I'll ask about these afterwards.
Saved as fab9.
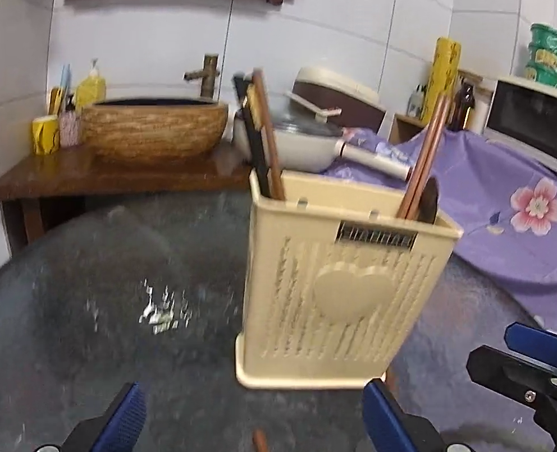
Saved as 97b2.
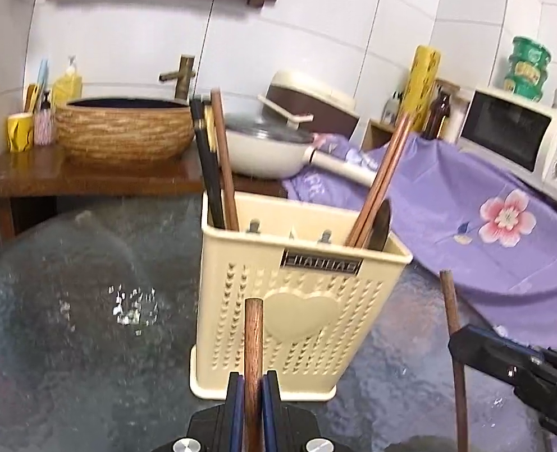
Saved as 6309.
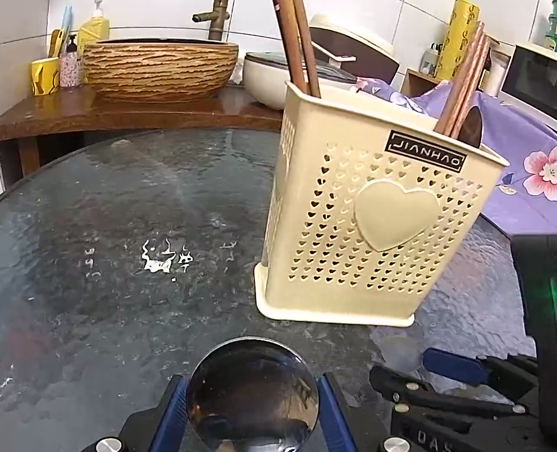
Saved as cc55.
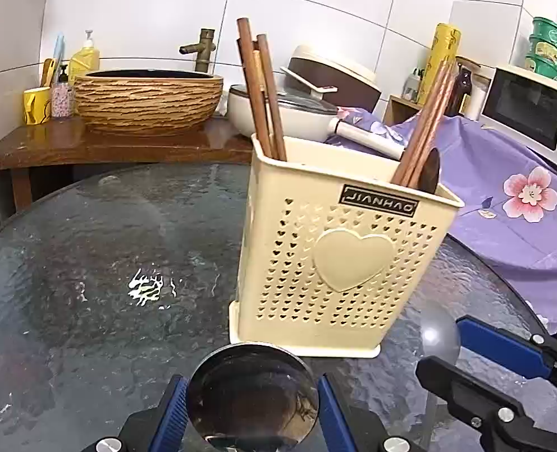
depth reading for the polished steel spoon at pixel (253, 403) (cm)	10.4
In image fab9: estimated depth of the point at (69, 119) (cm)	85.2
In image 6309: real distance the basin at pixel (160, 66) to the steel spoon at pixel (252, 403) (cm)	70.1
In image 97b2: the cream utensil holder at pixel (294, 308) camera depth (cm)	22.5
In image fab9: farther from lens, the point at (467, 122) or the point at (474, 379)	point at (467, 122)
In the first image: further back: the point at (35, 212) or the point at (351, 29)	point at (351, 29)
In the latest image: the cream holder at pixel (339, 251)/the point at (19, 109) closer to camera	cream holder at pixel (339, 251)
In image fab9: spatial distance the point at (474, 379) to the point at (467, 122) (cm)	114.2
